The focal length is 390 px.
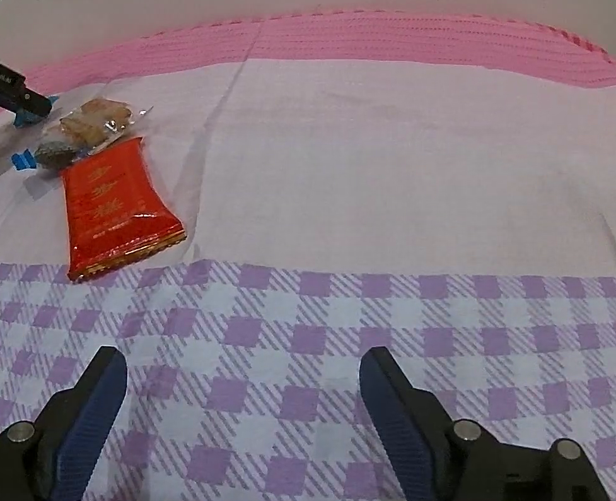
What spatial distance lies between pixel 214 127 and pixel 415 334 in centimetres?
19.0

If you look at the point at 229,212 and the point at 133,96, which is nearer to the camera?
the point at 229,212

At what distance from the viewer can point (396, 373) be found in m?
0.099

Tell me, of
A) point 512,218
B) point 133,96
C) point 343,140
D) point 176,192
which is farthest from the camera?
point 133,96

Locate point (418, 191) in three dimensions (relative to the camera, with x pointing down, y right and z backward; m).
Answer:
(-0.031, 0.060, -0.200)

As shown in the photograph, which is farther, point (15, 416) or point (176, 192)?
point (176, 192)

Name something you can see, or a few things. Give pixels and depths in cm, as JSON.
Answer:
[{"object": "red packet", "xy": [115, 207], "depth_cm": 17.7}]

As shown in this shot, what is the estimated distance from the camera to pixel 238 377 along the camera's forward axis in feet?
0.447

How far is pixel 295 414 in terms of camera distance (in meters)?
0.127

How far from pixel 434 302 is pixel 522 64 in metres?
0.323

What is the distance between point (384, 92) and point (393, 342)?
0.207 metres

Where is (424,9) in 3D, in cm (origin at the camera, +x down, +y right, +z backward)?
(-29.9, 16.0, -40.8)

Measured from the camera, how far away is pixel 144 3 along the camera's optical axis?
1.297 feet

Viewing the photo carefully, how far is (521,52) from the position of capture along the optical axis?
0.343m

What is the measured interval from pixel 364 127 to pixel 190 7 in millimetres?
332

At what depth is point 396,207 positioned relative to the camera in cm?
19.3

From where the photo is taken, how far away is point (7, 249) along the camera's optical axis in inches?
7.31

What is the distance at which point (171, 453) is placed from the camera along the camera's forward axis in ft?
0.379
